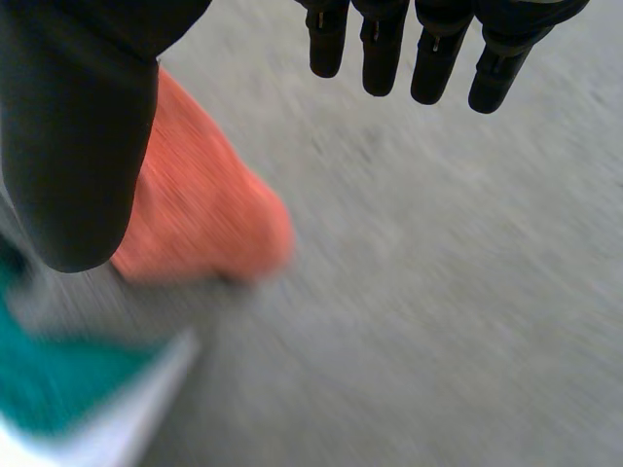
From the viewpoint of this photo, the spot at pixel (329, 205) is 24 inches away.
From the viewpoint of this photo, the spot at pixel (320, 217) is 24 inches away.
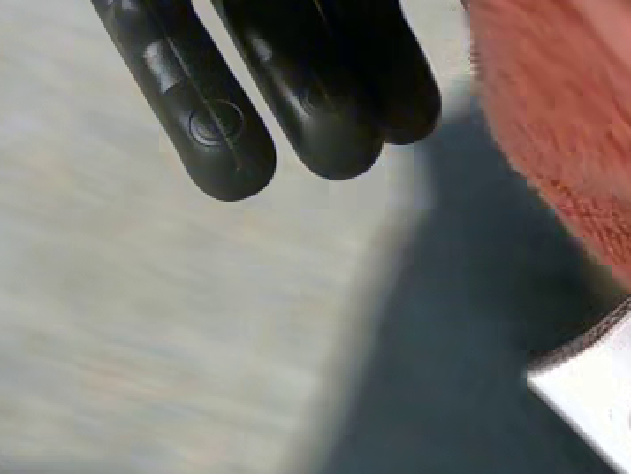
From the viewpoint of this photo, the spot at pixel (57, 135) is 23 inches away.
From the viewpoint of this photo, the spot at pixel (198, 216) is 24 inches away.
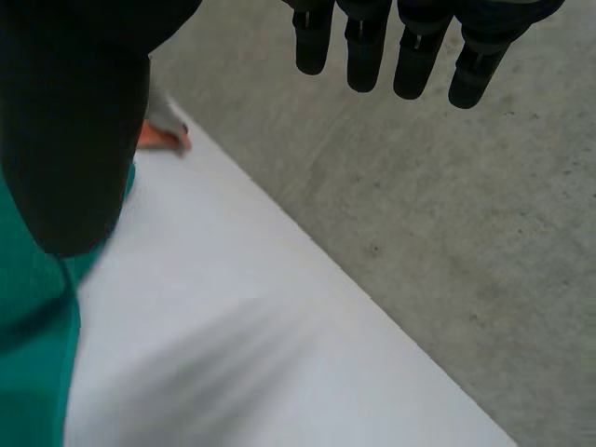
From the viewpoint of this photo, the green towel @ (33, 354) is 10 inches away.
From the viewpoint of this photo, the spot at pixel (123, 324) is 13 inches away.
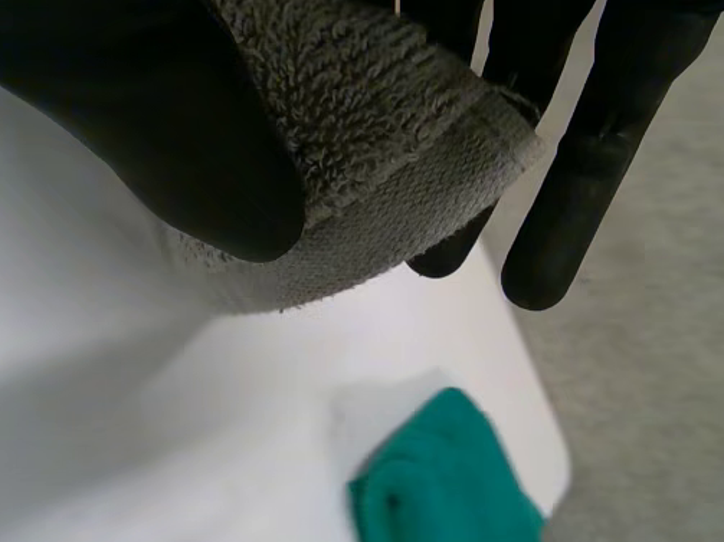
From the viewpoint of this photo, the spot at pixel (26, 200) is 13 inches away.
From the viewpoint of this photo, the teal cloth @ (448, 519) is 16 inches away.
